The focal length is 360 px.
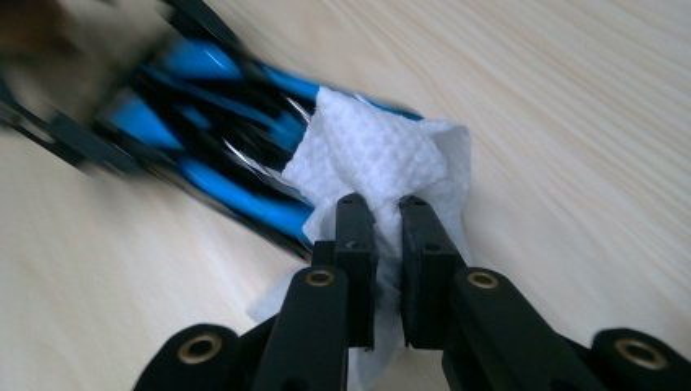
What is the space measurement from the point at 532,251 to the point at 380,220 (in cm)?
7.3

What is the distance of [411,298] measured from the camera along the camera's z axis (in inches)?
2.93

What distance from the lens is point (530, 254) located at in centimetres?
12.9

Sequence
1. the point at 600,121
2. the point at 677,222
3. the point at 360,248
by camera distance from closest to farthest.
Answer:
the point at 360,248 → the point at 677,222 → the point at 600,121

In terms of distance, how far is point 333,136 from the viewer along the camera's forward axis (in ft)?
0.318

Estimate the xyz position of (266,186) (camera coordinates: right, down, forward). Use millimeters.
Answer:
(-26, -3, 118)

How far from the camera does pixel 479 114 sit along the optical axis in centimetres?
15.7

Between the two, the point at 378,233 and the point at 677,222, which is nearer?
the point at 378,233

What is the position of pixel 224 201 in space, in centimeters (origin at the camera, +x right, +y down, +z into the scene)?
(-4.4, 0.2, 13.0)

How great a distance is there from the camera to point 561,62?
164 mm

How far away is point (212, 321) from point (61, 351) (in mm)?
60

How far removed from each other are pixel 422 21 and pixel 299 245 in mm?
137

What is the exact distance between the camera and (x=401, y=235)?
0.289 ft

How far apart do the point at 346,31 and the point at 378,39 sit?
1.9cm

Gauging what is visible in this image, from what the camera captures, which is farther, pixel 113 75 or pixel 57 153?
pixel 113 75

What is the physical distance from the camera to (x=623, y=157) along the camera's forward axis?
14.1cm

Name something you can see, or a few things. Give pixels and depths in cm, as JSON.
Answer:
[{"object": "white wet wipe", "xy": [375, 163], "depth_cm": 9.2}]

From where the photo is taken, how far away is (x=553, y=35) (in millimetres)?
172
